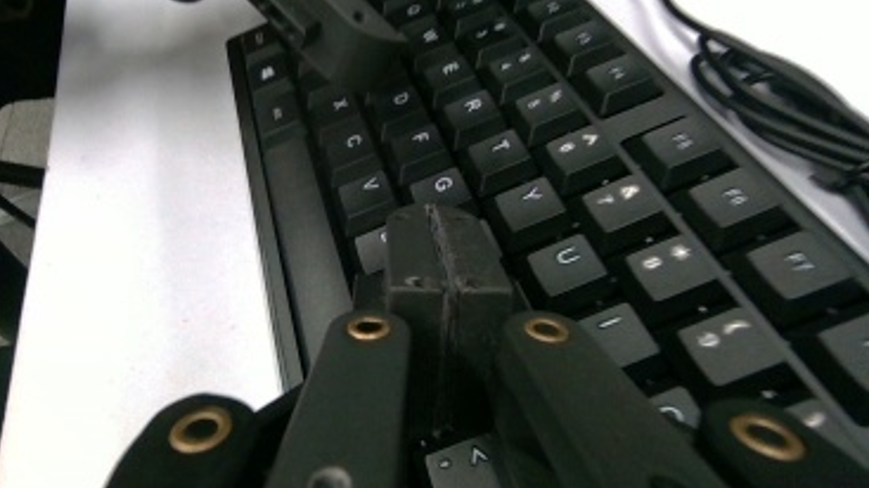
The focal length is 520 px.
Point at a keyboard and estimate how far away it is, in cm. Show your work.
Position in the image: (529, 126)
Edges: (244, 143), (830, 231)
Apparent size = √((830 - 244)² + (231 - 143)²) = 593 px
Actual size ≈ 16.2 cm
Distance = focal length × actual size / apparent size = 520 × 16.2 / 593 = 14.2 cm
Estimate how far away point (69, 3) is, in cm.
30.9
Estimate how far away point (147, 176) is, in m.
0.203
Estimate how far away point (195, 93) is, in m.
0.226
